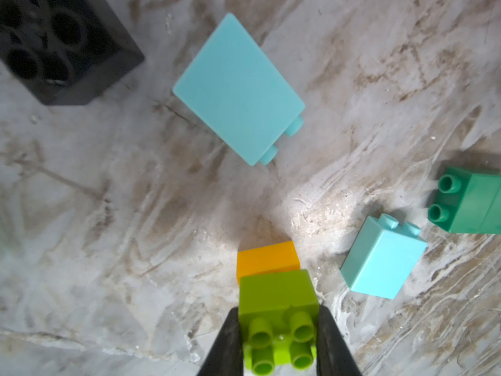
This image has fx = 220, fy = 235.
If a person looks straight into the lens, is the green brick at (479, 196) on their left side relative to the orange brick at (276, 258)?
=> yes
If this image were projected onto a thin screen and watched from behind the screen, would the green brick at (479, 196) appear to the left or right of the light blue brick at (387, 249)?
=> left
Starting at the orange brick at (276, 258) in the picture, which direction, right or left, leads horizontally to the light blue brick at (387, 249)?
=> right
